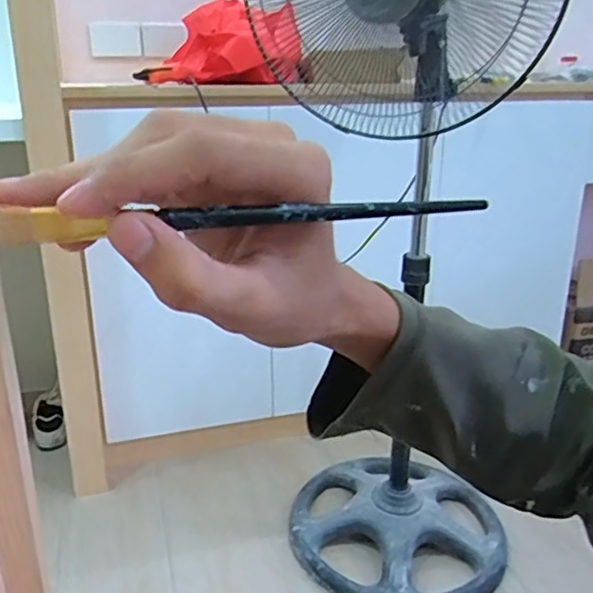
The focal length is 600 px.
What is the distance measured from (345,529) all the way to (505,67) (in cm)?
93.2

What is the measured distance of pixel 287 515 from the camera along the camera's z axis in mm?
1193

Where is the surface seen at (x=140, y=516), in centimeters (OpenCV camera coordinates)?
(-31.3, 44.1, 121.1)

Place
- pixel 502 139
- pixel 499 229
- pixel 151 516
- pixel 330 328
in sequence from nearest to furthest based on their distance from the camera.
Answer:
pixel 330 328, pixel 151 516, pixel 502 139, pixel 499 229

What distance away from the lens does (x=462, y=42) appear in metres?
1.118

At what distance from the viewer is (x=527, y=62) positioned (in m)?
1.136

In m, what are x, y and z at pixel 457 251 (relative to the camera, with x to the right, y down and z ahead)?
(0.472, -0.134, 1.772)

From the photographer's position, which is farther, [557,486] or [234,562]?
[234,562]

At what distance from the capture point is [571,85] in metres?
1.338

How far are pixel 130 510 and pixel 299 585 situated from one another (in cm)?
38.3

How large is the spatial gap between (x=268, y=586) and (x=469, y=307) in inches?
43.95

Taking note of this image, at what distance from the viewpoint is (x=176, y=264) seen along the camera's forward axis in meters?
0.183

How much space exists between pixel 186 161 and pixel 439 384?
7.08 inches

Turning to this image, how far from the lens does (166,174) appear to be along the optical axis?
0.585 ft

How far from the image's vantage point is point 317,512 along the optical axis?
1160 millimetres

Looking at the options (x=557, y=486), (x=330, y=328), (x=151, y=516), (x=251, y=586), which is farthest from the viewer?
(x=151, y=516)

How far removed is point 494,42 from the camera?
1088mm

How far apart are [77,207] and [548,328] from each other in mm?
1969

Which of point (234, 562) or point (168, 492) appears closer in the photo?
point (234, 562)

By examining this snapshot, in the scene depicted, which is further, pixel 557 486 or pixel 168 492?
pixel 168 492

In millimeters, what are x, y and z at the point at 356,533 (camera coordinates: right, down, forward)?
(112, 439, 1134)

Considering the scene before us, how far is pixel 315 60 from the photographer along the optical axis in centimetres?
129.7

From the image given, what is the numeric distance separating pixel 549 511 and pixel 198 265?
0.300 meters
